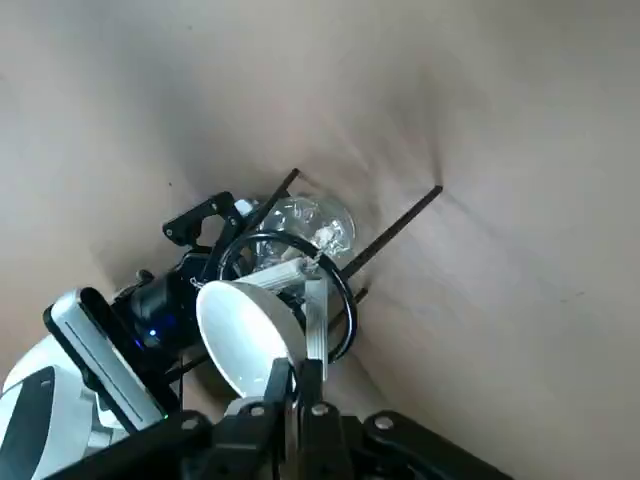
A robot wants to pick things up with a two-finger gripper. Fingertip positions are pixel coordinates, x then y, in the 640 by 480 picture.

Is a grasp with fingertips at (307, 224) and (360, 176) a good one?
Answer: No

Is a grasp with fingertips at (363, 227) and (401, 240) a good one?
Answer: Yes

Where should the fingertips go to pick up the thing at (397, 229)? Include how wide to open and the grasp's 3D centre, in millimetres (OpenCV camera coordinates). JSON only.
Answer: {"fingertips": [[384, 221], [396, 250]], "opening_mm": 23, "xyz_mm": [49, -4, 278]}

